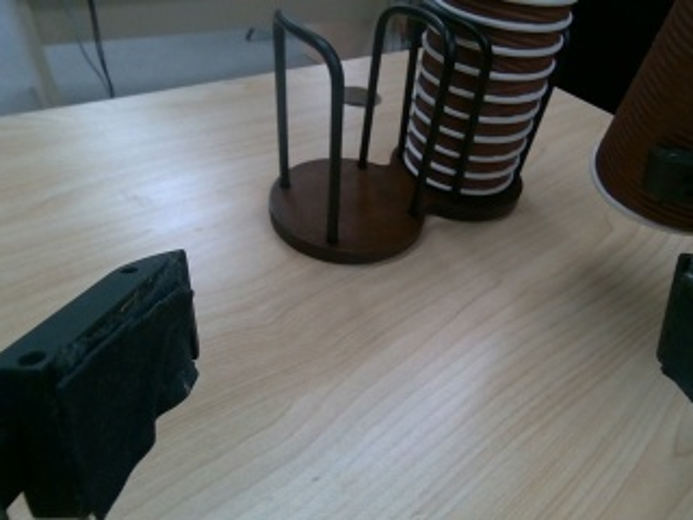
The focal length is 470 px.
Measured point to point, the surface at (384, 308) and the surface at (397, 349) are 2.9 cm apart.
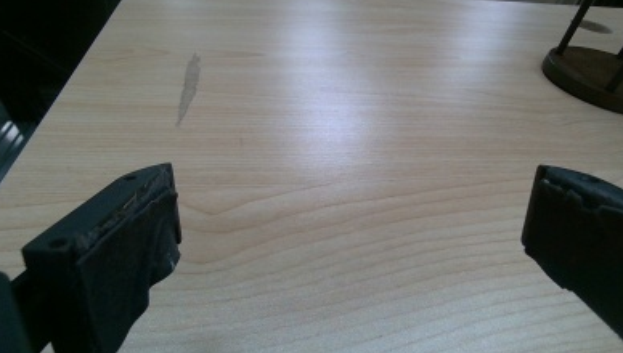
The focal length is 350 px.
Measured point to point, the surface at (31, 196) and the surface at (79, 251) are 13.0 cm apart.
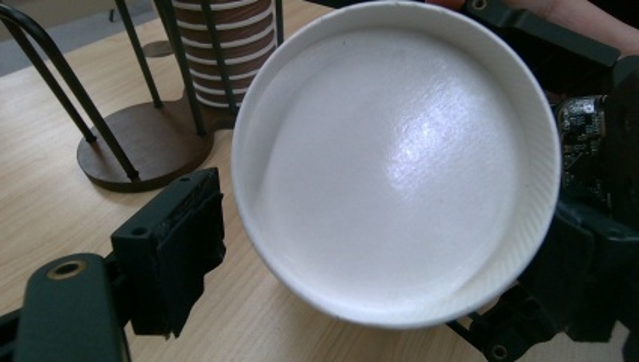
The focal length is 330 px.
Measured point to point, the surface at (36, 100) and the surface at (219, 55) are 22.8 cm apart.
